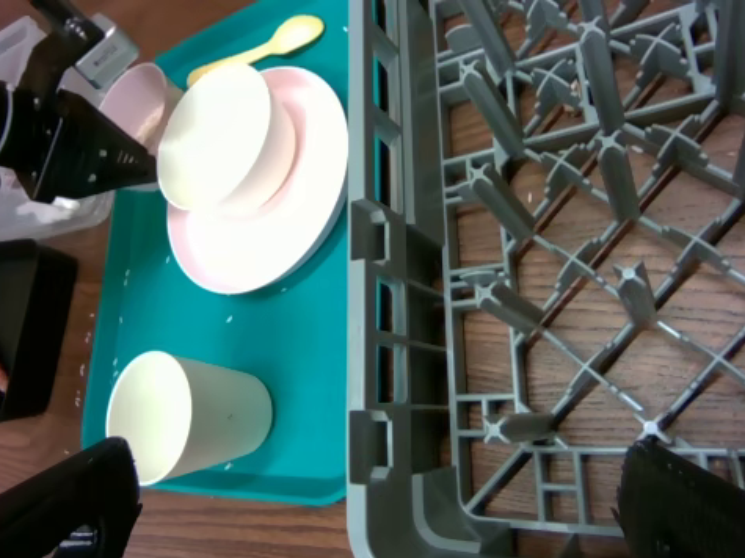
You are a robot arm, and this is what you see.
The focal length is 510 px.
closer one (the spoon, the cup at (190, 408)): The cup.
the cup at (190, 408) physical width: 7.1 cm.
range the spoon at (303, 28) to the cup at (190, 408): 31.8 cm.
